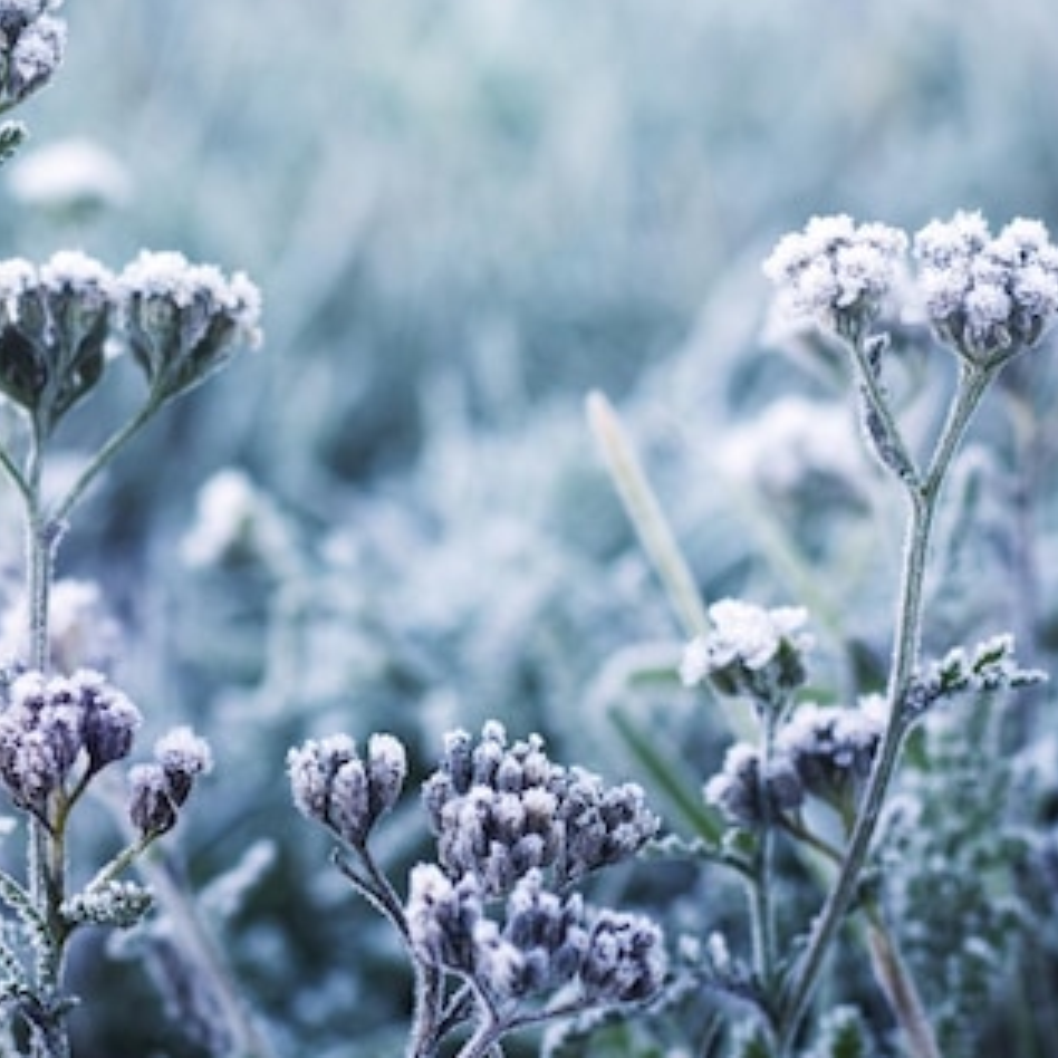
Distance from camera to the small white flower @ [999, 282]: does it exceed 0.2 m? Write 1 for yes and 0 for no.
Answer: 1
